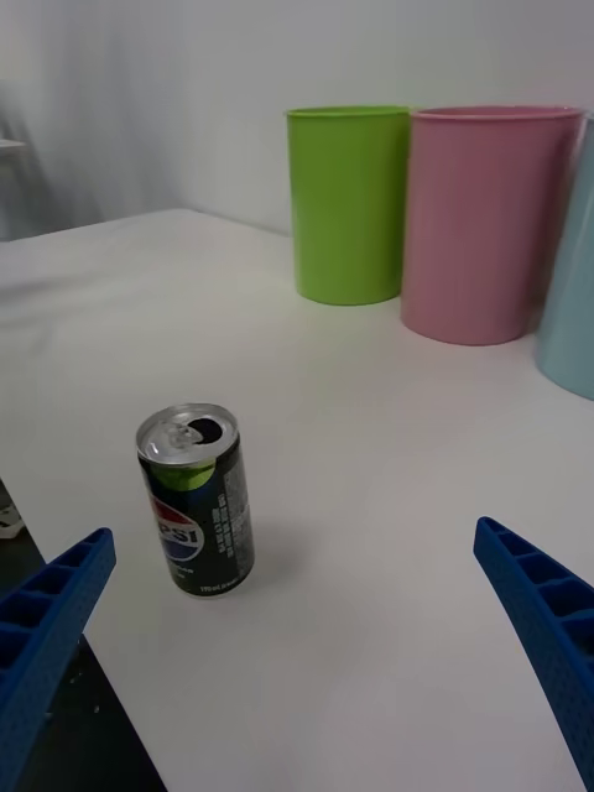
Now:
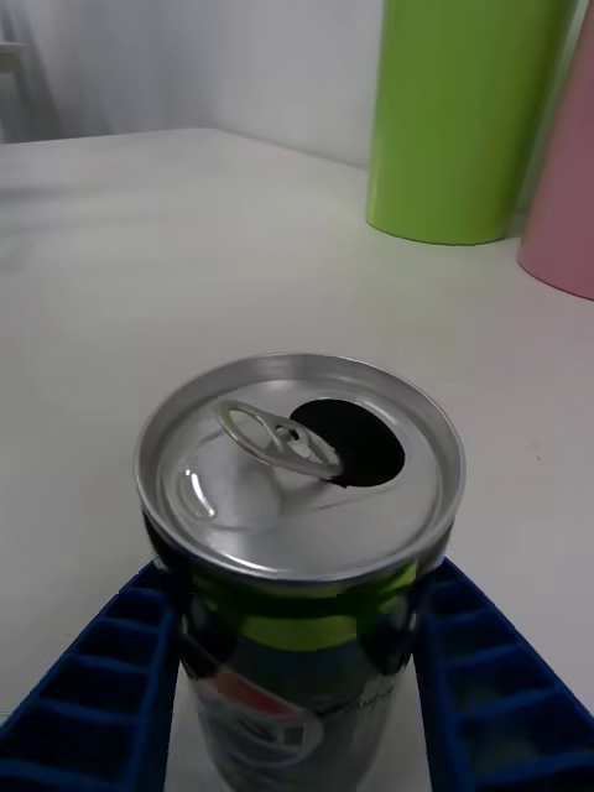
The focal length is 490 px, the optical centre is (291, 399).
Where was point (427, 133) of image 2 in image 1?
[326, 232]
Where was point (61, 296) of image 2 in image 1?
[79, 365]
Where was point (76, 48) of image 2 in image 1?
[66, 142]
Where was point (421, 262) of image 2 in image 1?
[330, 321]
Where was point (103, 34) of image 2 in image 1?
[89, 132]
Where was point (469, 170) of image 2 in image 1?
[358, 254]
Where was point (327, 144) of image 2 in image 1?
[274, 221]
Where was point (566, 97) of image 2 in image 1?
[406, 211]
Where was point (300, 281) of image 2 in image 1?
[242, 342]
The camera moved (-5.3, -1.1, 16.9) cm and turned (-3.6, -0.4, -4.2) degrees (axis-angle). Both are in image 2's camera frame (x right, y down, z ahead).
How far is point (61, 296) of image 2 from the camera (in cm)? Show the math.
Same point in image 1: (79, 365)
Lens distortion: small
With the camera's turn undone = (79, 365) rotated by (3.6, 0.4, 4.2) degrees = (86, 319)
Parallax in x = 86 − 61 = 25 px
Pixels from centre = 86 − 291 = -205 px
Depth = (focal length × move right − pixels from centre × move ahead) ÷ parallax = (490 × (-5.3) − (-205) × 16.9) ÷ 25 = (-2597 − (-3464.5)) ÷ 25 = 867.5 ÷ 25 = 34.7 cm
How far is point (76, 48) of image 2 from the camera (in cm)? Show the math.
Same point in image 1: (66, 142)
Lens distortion: too large to triangulate
Depth ≈ 123.8 cm
